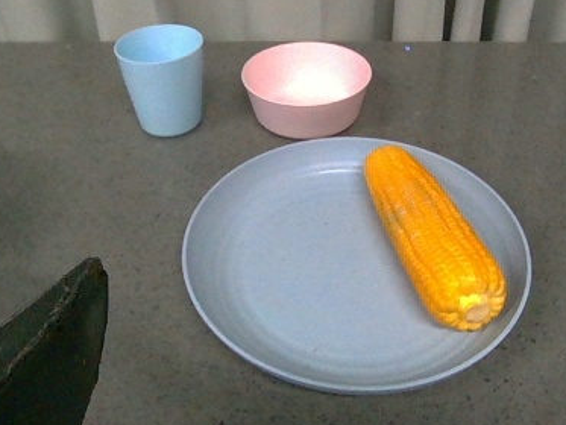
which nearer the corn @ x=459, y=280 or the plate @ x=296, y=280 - The corn
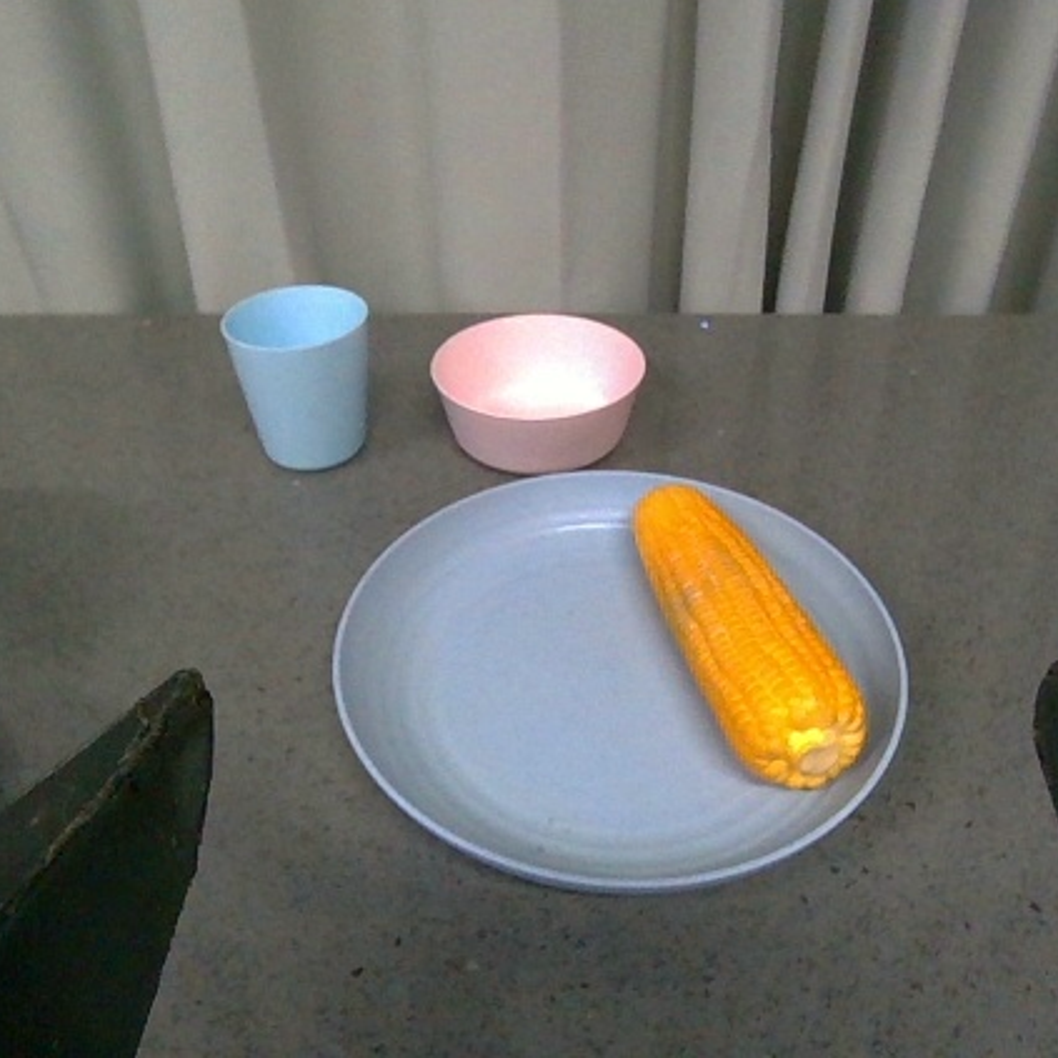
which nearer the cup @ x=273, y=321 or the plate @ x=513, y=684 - The plate
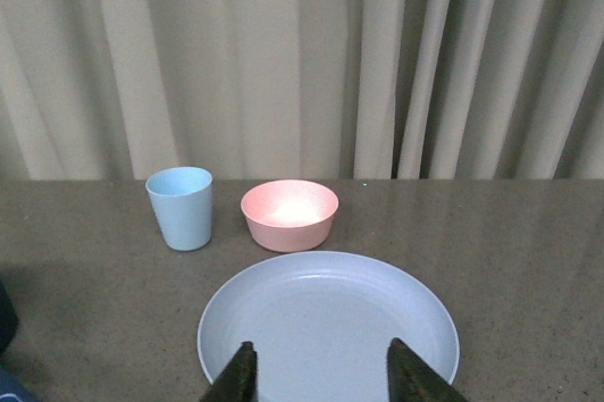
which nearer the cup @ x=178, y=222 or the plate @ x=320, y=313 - The plate
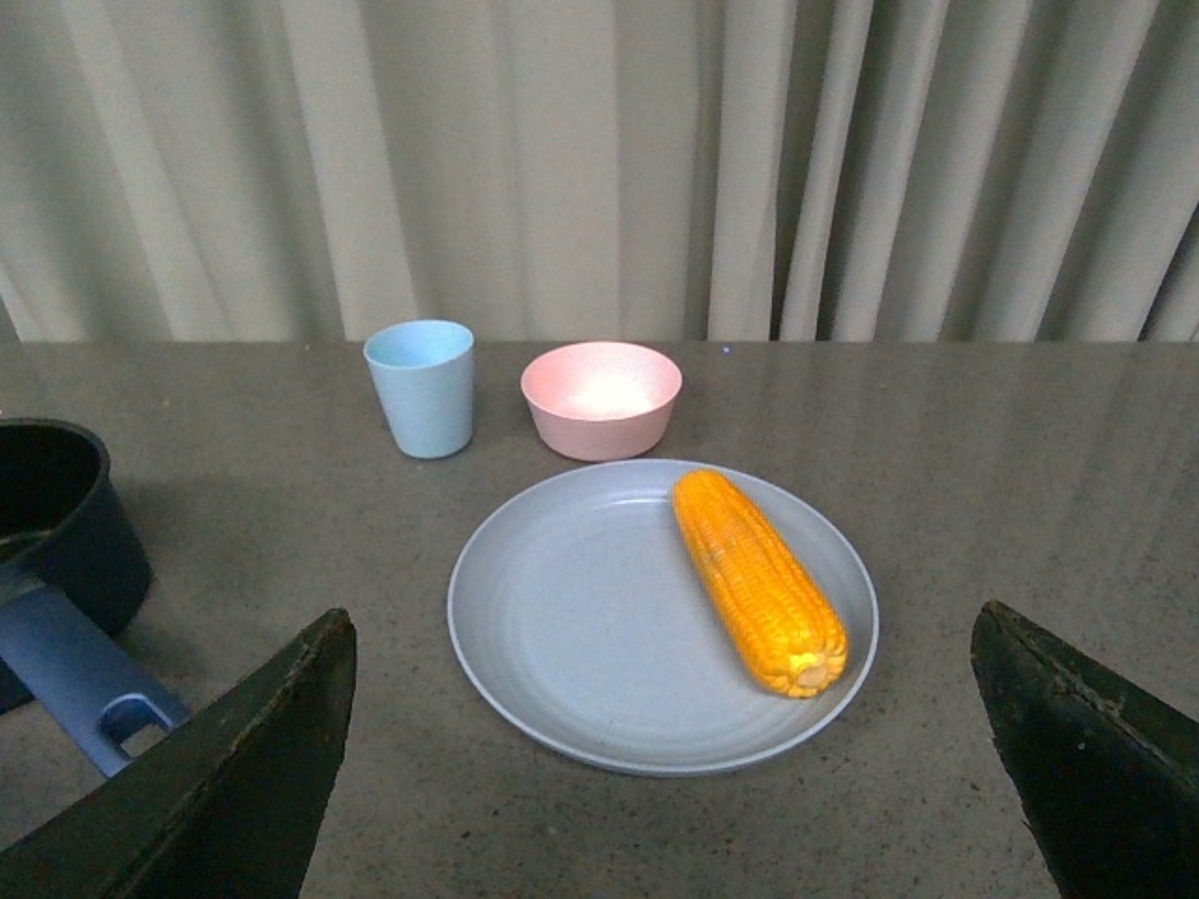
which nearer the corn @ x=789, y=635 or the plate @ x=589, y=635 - The corn
